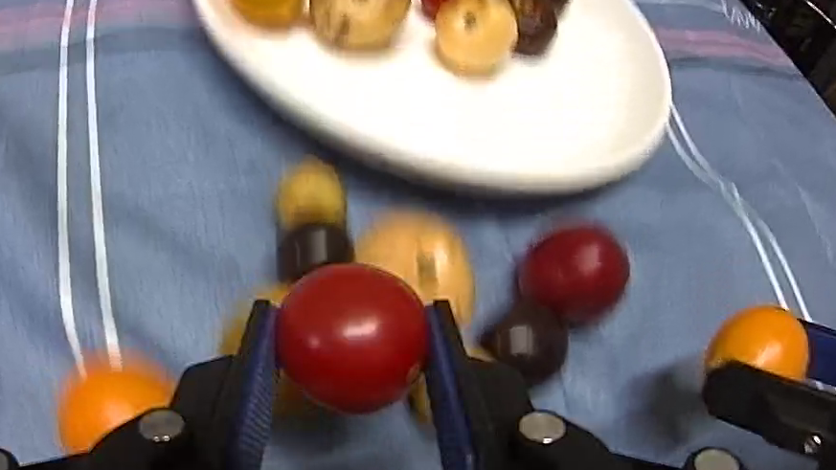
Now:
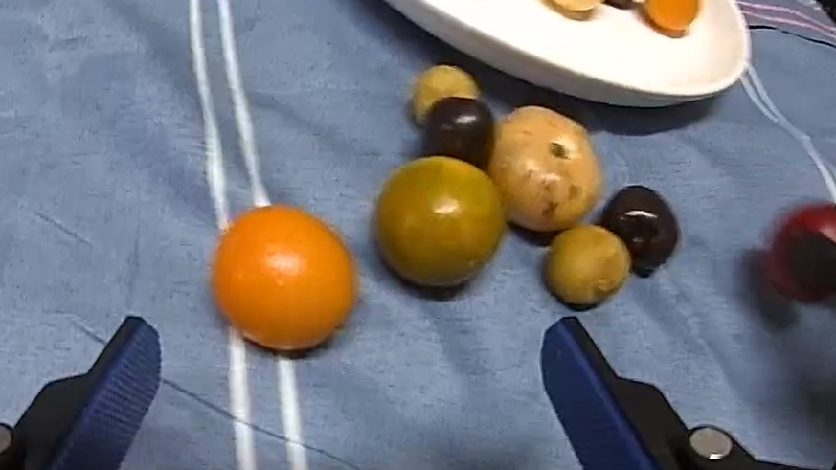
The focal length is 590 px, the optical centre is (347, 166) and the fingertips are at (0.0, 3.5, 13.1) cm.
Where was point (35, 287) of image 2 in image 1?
out of view
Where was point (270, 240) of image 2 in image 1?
[101, 401]
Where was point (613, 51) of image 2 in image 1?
[510, 124]
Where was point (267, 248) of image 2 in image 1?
[104, 404]
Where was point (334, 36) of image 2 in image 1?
[203, 124]
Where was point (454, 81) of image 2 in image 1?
[316, 185]
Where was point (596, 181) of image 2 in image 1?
[469, 296]
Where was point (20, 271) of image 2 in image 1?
out of view
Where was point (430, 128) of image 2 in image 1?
[279, 255]
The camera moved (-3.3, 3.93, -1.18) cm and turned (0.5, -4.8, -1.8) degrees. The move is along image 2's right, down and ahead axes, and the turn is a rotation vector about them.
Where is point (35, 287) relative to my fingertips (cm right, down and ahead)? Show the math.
Match in image 1: out of view, so can't triangulate
Depth ≈ 15.5 cm
Right of the camera ≈ -9.3 cm
Down from the camera ≈ 3.6 cm
From the fingertips = (right, down, depth) - fingertips = (-9.3, 3.6, 15.5) - (0.0, 3.5, 13.1) = (-9.3, 0.1, 2.4) cm
Between the fingers? no
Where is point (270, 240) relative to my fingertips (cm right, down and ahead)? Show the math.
Match in image 1: (101, 401)
Lens distortion: too large to triangulate
Depth ≈ 14.5 cm
Right of the camera = (x - centre x) · depth / focal length = (270 - 347) · 14.5 / 590 = -1.9 cm
Down from the camera = (y - centre y) · depth / focal length = (240 - 166) · 14.5 / 590 = 1.8 cm
From the fingertips = (right, down, depth) - fingertips = (-1.9, 1.8, 14.5) - (0.0, 3.5, 13.1) = (-1.9, -1.7, 1.4) cm
Between the fingers? no
